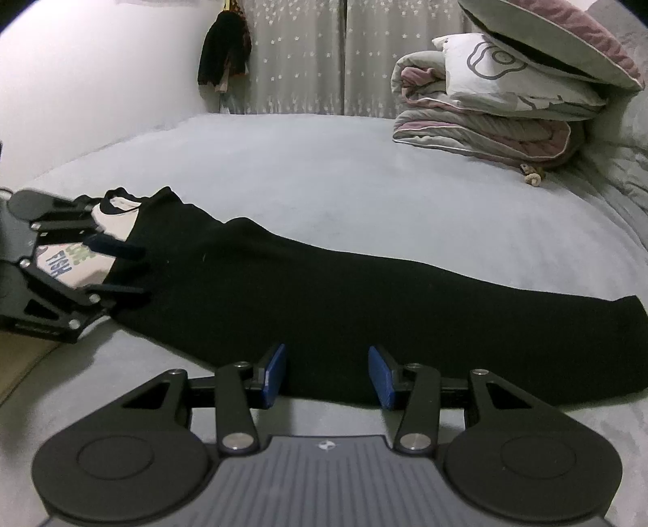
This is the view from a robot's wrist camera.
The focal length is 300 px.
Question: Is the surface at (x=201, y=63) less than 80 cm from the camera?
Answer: no

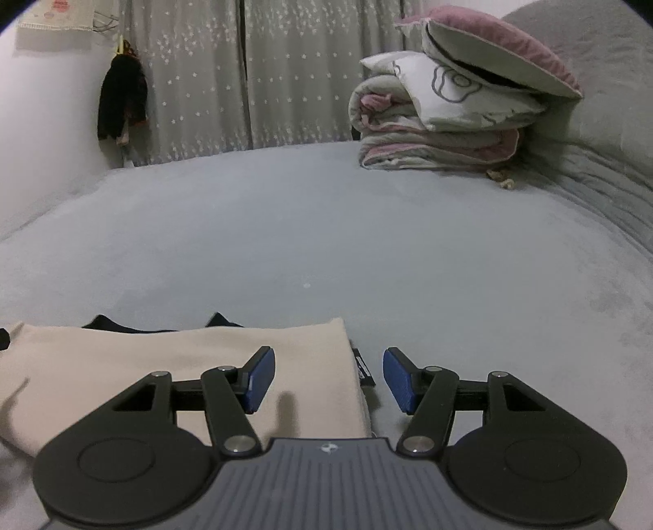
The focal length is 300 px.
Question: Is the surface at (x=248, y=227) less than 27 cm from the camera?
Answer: no

